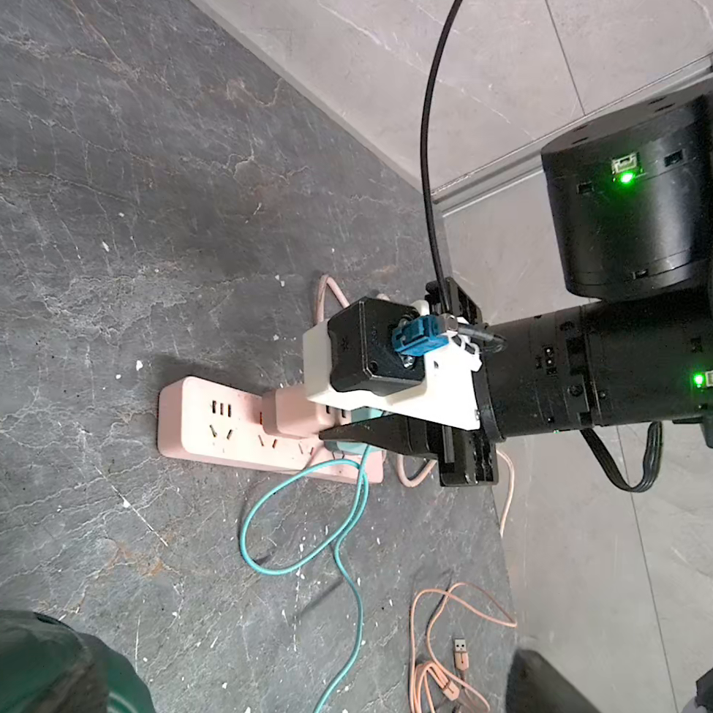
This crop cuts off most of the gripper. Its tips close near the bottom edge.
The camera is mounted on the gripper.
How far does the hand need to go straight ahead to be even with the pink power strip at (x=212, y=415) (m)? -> Roughly 0.205 m.
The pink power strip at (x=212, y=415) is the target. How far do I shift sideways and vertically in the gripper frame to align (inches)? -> 2.2 in to the left / 2.0 in down.
